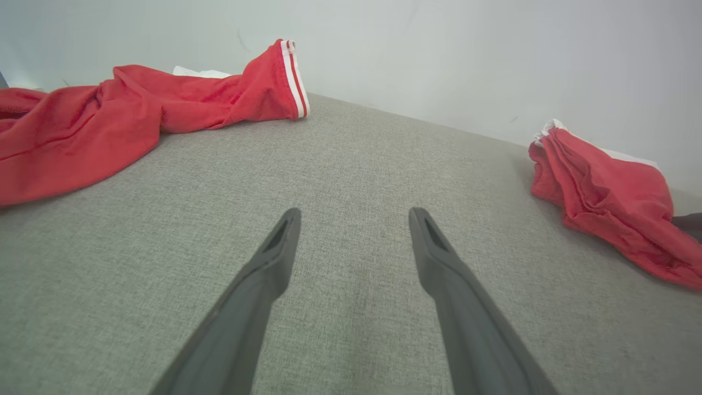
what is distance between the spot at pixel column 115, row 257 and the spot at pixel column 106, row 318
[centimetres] 3.9cm
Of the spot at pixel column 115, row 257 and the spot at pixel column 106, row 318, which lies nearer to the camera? The spot at pixel column 106, row 318
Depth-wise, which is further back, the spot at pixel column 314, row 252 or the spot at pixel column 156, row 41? The spot at pixel column 156, row 41
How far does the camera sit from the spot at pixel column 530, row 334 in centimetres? 16.4cm
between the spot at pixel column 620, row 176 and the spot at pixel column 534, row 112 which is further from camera The spot at pixel column 534, row 112
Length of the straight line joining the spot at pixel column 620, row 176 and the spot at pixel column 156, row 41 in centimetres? 82.0cm
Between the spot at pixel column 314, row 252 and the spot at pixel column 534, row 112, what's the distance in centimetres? 59.1cm
